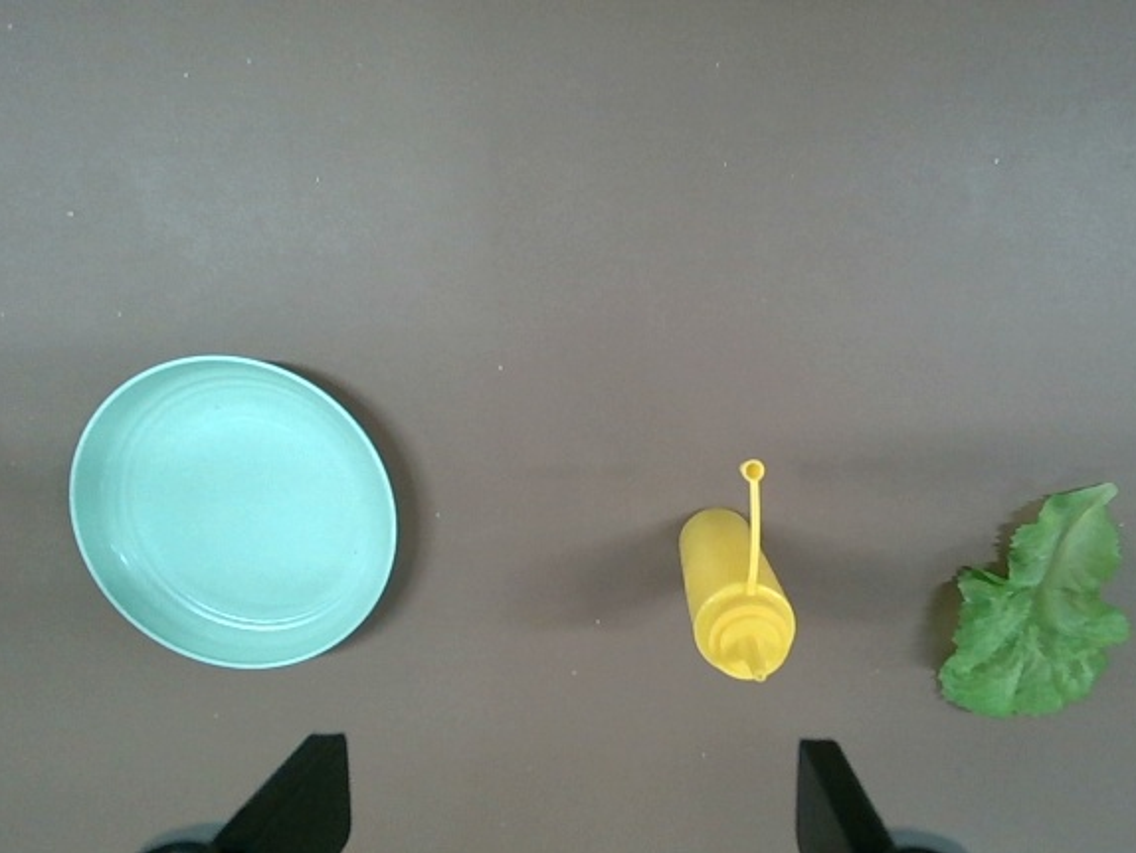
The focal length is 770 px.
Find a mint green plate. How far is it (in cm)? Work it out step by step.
Location: (236, 509)
Edge pixels: (113, 392), (351, 630)
Size in pixels = sqrt((351 - 113)^2 + (630 - 392)^2) = 337 px
True size: about 19.8 cm
Depth = focal length * true size / size in pixels = 770 * 19.8 / 337 = 45.2 cm
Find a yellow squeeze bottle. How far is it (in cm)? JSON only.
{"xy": [741, 612], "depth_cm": 34.9}
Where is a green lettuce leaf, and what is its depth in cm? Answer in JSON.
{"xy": [1036, 632], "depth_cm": 50.2}
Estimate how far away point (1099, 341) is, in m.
0.468
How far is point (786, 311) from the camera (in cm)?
46.3
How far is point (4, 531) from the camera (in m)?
0.493
